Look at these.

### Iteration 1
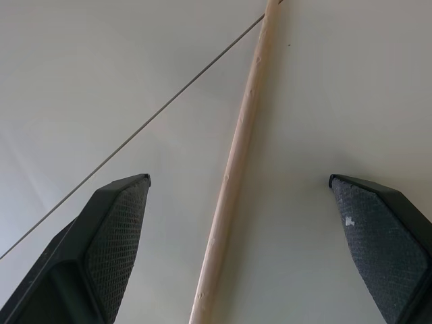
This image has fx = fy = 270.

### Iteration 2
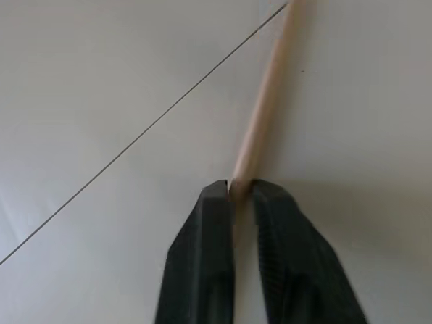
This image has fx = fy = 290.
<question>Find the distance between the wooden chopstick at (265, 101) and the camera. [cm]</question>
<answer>10.5 centimeters.</answer>
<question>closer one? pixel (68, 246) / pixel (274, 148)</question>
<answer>Pixel (274, 148).</answer>
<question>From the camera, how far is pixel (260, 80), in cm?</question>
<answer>10.7 centimeters.</answer>
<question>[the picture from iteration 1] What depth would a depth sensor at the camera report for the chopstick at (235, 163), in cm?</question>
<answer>11.1 centimeters.</answer>
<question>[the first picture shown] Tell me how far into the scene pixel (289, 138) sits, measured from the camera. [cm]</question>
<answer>10.7 centimeters.</answer>
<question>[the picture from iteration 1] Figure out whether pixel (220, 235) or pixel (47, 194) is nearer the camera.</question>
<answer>Pixel (220, 235).</answer>
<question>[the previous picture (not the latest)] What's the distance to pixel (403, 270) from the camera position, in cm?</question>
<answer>6.3 centimeters.</answer>
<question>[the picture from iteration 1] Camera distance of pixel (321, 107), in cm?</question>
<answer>10.6 centimeters.</answer>
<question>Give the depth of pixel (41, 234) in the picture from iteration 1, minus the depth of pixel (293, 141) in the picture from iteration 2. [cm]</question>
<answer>4.3 centimeters.</answer>
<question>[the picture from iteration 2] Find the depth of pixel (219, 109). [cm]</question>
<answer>11.1 centimeters.</answer>
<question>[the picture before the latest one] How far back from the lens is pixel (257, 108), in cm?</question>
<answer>11.3 centimeters.</answer>
